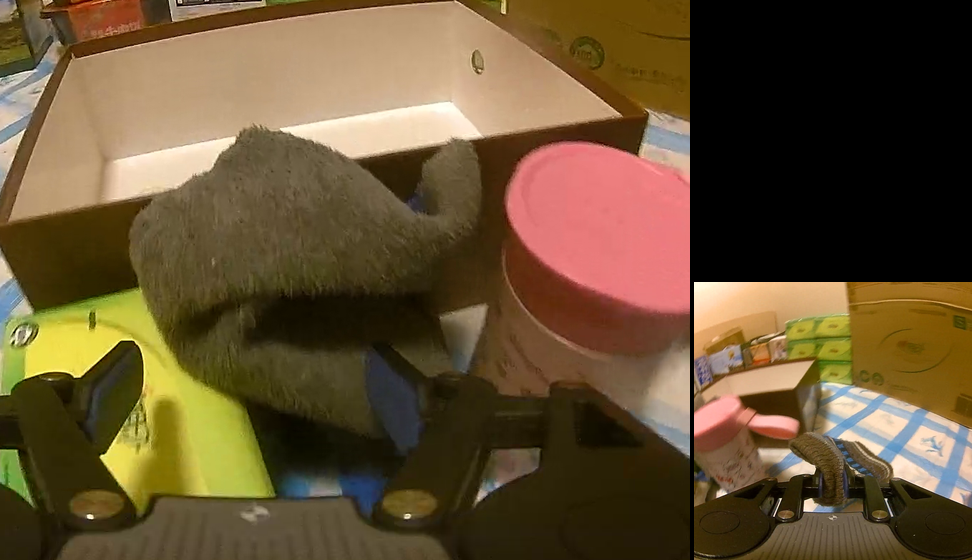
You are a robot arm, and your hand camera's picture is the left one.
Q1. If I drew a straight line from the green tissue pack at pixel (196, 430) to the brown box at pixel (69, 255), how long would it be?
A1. 9.9 cm

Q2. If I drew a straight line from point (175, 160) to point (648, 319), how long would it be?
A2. 38.8 cm

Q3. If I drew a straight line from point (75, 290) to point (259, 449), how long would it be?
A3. 11.6 cm

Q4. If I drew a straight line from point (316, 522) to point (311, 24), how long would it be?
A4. 41.5 cm

